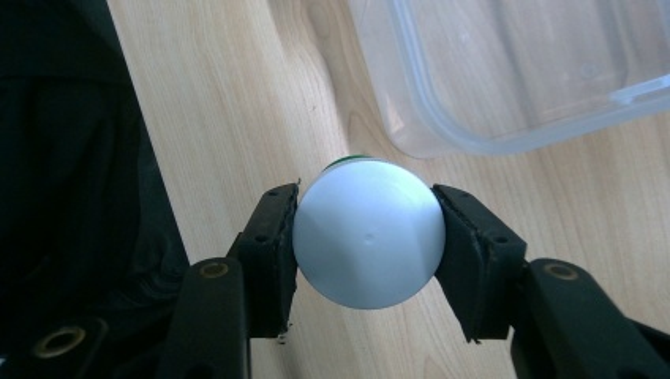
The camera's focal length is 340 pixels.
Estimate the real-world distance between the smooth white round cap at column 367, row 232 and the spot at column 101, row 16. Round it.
0.33 m
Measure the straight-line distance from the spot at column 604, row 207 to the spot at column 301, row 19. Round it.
0.25 m
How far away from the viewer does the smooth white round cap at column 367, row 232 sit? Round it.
0.09 m
